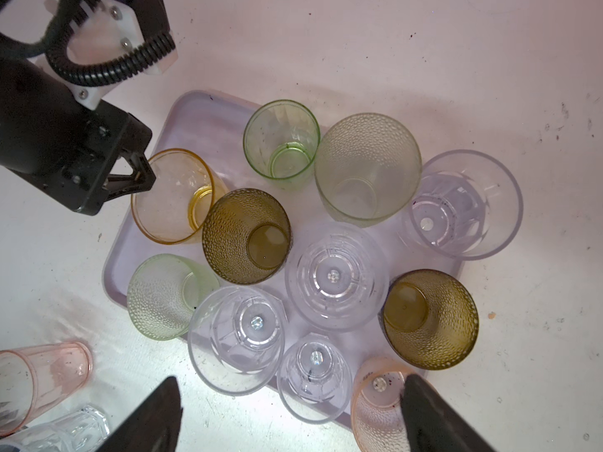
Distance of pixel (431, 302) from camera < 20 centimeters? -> no
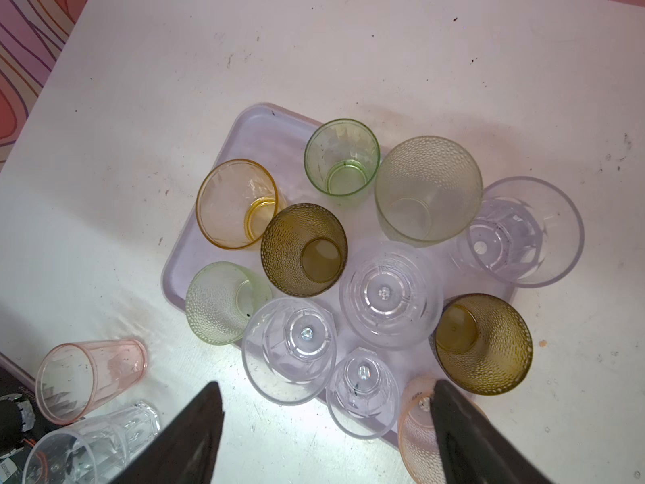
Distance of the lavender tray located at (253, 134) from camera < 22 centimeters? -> no
